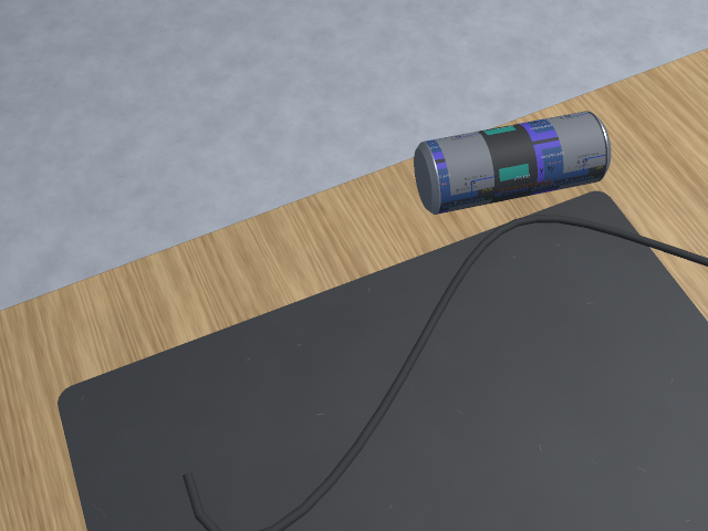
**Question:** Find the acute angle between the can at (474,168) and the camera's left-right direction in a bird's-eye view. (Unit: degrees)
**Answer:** 14°

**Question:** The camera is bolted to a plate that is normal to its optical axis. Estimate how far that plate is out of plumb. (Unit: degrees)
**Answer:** 57°

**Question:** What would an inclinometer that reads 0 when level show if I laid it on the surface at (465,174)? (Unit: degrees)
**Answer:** 42°

